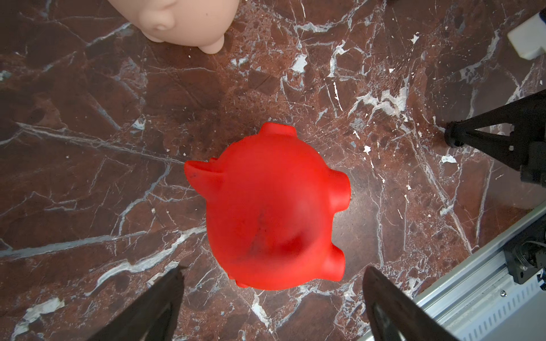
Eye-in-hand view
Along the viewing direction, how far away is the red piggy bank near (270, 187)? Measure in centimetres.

About 11.2 centimetres from the camera.

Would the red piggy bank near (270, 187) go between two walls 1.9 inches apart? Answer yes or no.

No.

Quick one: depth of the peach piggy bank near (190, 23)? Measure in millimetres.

Close to 128 millimetres.

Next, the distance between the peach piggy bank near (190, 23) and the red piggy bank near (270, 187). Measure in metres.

Around 0.116 metres, point to point.

